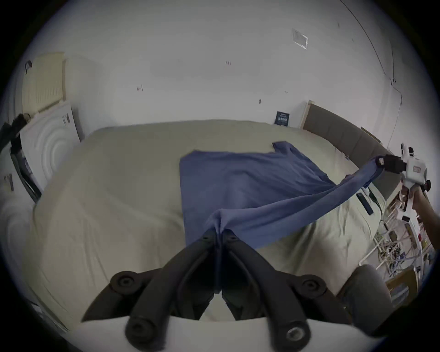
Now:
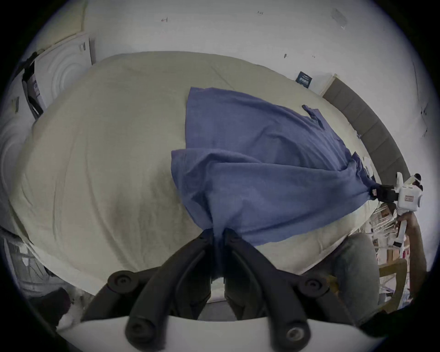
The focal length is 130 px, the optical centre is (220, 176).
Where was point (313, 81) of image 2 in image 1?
[291, 115]
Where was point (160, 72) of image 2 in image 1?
[145, 174]
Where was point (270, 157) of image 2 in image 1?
hidden
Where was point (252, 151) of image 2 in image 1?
hidden
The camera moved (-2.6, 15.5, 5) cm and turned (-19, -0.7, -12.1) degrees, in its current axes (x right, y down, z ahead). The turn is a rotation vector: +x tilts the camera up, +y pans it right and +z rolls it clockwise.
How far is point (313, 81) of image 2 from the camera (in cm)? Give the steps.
Match in image 1: (291, 115)
Lens distortion: too large to triangulate
Depth by eye ≈ 84.7 cm
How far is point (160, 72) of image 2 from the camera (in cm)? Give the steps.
Match in image 1: (145, 174)
Lens distortion: too large to triangulate
Depth by eye ≈ 30.2 cm
